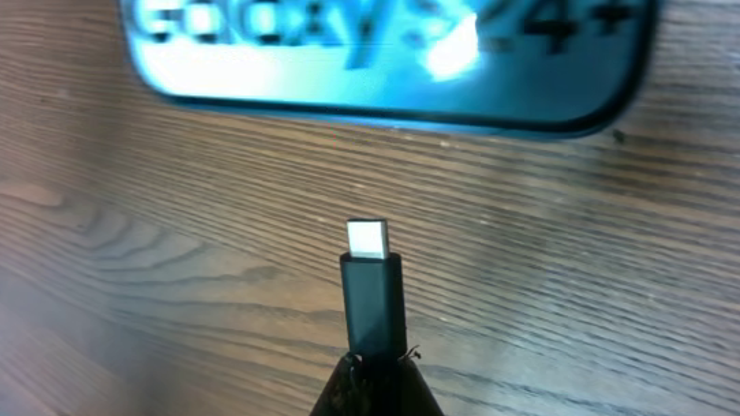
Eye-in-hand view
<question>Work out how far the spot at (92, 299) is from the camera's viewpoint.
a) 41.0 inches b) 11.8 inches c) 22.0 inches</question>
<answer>b)</answer>
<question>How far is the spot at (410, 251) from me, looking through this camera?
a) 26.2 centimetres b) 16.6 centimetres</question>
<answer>b)</answer>
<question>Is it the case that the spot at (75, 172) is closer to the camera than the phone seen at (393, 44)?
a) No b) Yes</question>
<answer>a)</answer>
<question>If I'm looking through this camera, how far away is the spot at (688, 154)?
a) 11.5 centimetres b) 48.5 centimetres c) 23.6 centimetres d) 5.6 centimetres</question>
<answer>a)</answer>
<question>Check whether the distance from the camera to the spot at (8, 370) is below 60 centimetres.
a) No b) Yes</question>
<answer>b)</answer>
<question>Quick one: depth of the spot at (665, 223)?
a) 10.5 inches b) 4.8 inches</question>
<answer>b)</answer>
